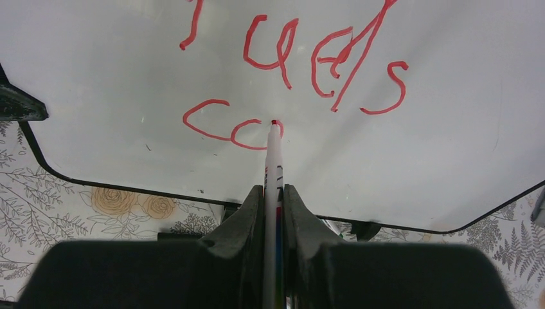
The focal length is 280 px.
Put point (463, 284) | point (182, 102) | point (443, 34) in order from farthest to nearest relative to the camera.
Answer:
1. point (182, 102)
2. point (443, 34)
3. point (463, 284)

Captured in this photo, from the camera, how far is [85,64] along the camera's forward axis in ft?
0.491

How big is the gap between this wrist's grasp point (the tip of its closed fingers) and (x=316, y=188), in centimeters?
10.5

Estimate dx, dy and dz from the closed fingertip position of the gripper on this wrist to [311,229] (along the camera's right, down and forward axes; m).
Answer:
(0.012, 0.004, -0.062)

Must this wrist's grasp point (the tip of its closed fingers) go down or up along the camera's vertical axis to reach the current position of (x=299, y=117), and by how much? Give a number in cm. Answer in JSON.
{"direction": "up", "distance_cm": 4.5}

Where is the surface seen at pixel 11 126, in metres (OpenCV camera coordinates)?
(-0.223, -0.026, 0.233)

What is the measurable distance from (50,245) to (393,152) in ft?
1.002

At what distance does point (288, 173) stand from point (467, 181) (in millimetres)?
161

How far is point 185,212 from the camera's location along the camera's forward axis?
274 millimetres

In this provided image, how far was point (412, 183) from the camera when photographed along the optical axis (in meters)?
0.245

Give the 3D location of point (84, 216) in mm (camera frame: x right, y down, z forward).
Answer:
(-174, 54, 251)

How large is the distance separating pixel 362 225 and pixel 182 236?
19.0 cm

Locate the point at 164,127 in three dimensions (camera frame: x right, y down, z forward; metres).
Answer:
(-0.074, -0.020, 0.187)

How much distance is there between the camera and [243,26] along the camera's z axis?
137mm

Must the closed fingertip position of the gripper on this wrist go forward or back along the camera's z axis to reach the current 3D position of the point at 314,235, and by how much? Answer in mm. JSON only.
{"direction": "back", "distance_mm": 67}

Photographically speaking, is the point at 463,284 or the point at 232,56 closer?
the point at 463,284

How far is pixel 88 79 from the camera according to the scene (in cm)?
15.7

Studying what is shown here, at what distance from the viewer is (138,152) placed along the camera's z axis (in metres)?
0.205

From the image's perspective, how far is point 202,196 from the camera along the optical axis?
0.252 meters

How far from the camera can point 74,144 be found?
19.6 centimetres

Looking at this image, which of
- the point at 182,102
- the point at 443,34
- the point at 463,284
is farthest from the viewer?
the point at 182,102

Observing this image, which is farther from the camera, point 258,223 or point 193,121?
point 193,121

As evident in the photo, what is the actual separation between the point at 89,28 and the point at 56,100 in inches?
2.36

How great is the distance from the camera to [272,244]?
4.06 inches

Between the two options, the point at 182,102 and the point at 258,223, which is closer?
the point at 258,223

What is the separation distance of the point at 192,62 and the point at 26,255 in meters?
0.240

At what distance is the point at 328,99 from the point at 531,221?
0.419 metres
